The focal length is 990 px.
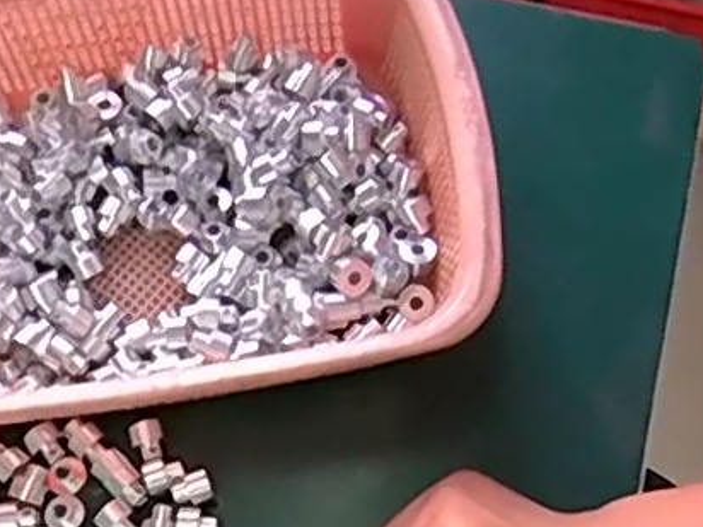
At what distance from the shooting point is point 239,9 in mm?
495

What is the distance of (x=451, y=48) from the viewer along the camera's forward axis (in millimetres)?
443

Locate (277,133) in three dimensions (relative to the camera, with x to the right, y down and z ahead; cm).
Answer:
(-3.5, -6.0, 47.1)

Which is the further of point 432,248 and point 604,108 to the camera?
point 604,108

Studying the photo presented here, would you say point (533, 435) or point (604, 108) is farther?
point (604, 108)

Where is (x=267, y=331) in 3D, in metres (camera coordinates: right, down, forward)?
(-0.038, 0.031, 0.439)

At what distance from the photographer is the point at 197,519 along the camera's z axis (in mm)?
416

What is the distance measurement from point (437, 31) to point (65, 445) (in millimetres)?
247

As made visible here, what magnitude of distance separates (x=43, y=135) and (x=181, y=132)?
69 mm

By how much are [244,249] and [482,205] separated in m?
0.120

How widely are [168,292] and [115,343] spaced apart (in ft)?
0.118

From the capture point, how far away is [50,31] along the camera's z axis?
1.623 feet

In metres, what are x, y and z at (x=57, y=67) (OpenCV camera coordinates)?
(-0.148, -0.098, 0.508)

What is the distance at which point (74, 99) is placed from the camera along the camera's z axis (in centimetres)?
49.3

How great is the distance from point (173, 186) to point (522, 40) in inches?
7.85

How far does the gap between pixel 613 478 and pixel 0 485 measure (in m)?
0.275

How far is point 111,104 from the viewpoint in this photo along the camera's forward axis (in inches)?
19.74

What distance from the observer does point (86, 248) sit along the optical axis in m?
0.467

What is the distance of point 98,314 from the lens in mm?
450

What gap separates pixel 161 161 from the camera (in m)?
0.488
